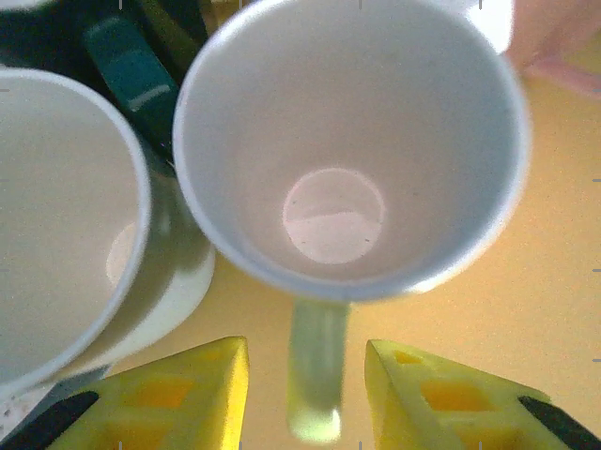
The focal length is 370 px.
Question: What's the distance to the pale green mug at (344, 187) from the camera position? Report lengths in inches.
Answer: 7.0 inches.

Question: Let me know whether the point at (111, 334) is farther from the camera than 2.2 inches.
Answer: Yes.

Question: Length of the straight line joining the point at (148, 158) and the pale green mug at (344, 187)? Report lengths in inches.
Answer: 4.1 inches.

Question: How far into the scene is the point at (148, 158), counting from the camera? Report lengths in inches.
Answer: 3.6 inches.

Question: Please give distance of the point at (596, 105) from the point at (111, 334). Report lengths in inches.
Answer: 9.5 inches.

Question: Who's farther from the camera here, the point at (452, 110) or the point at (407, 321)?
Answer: The point at (407, 321).

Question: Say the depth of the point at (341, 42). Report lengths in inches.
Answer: 3.9 inches.

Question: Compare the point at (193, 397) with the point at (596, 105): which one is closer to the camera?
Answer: The point at (193, 397).

